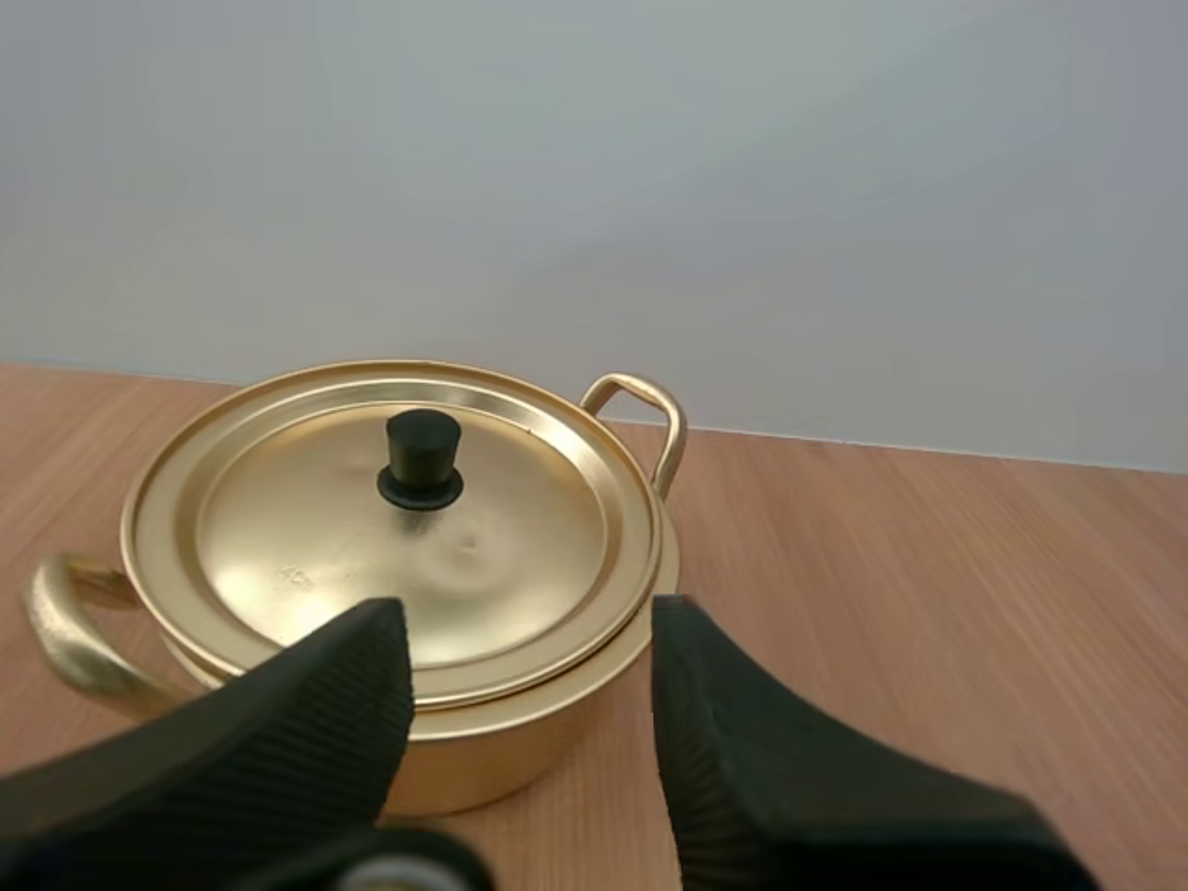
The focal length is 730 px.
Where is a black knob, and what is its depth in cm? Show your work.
Pixel: (418, 481)
Opposite edges: (419, 409), (419, 509)
Span in the image = 509 - 409 = 100 px
Actual span ≈ 3.1 cm
Depth = focal length × actual span / span in the image = 730 × 3.1 / 100 = 22.6 cm
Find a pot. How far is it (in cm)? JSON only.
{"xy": [472, 496], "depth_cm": 23.7}
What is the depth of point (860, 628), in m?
0.322
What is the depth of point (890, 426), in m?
0.468
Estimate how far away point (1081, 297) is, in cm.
42.5
